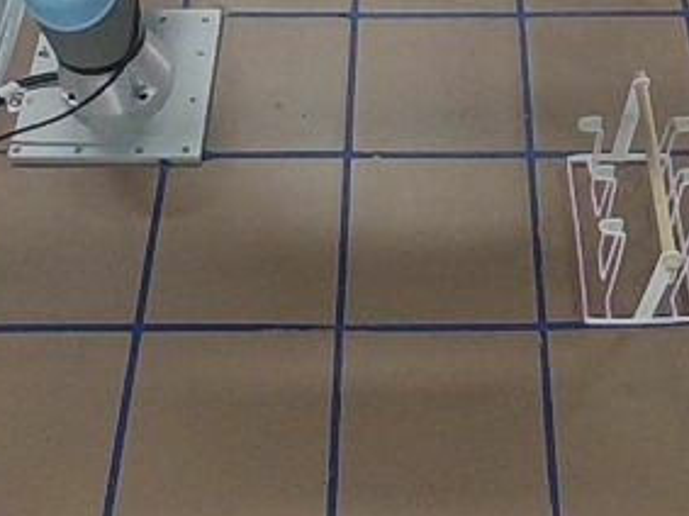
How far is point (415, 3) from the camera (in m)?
1.305
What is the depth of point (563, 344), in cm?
105.1
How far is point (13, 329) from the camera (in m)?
1.061
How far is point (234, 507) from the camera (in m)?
0.962
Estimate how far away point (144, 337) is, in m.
1.060
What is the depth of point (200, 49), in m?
1.255
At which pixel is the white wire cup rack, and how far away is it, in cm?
(636, 244), 111.0 cm
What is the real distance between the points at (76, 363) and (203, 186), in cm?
26.6
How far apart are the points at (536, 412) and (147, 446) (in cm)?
43.7
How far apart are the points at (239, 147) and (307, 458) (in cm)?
42.7
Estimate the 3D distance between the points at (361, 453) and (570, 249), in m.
0.354
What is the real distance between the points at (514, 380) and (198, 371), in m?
0.367
